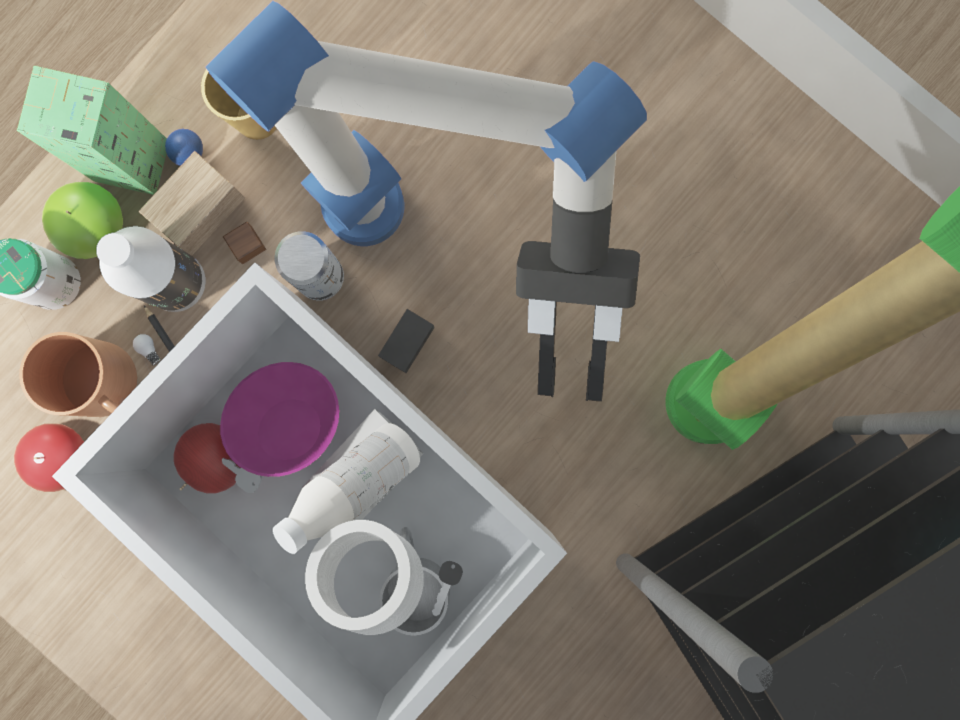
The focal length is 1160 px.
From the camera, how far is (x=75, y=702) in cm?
198.8

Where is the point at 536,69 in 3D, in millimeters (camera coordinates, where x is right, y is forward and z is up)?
(62, 1273, 320)

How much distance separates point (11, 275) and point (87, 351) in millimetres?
141

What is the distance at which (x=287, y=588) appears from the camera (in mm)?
1232

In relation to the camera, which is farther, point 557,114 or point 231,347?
point 231,347

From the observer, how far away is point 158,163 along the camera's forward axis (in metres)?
1.247

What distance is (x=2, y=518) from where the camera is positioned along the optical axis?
1.240m

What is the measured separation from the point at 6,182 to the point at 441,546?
4.104ft

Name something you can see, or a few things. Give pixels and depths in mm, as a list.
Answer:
- bottle (151, 269): 1091 mm
- block (406, 341): 1219 mm

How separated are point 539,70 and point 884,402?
0.521 metres

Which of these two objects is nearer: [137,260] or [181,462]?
[137,260]

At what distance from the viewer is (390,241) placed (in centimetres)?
126.0

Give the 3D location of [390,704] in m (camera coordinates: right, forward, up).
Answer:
(-0.087, 1.120, -0.334)

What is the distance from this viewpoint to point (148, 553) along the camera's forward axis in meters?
1.020

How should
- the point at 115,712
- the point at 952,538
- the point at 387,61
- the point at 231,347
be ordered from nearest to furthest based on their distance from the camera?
the point at 952,538
the point at 387,61
the point at 231,347
the point at 115,712

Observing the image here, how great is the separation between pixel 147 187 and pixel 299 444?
32.2 cm

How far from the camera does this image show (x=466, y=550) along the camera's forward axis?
123.5cm

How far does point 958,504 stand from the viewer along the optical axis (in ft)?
2.631
